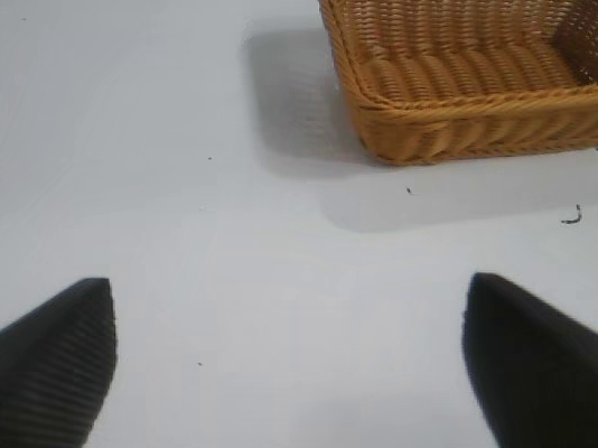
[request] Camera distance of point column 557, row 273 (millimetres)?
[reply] 389 millimetres.
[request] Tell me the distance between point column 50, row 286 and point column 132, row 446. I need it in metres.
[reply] 0.118 metres.
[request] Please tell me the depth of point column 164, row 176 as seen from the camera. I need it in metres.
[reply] 0.422 metres.
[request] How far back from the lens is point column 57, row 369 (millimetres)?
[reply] 98 millimetres.
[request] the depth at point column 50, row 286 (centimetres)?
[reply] 37.1 centimetres.
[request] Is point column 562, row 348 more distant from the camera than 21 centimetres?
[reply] No.
